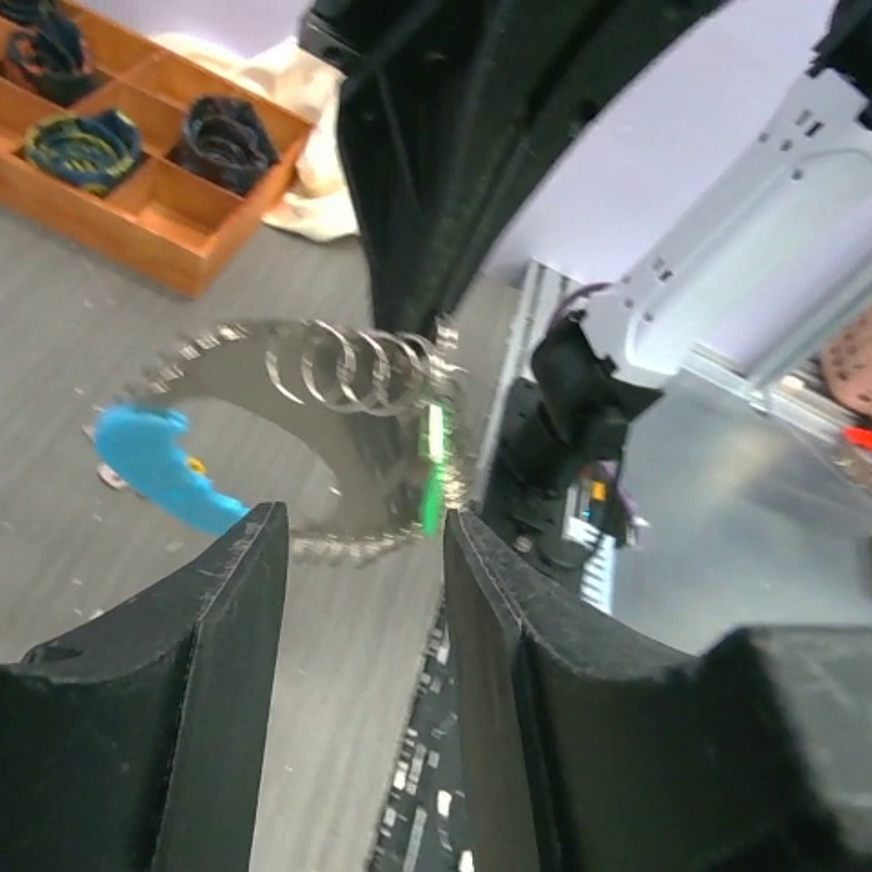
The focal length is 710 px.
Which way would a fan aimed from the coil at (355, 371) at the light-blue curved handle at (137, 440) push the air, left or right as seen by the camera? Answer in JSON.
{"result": "left"}
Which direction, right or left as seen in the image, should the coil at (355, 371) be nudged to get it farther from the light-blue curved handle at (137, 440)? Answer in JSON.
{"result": "right"}
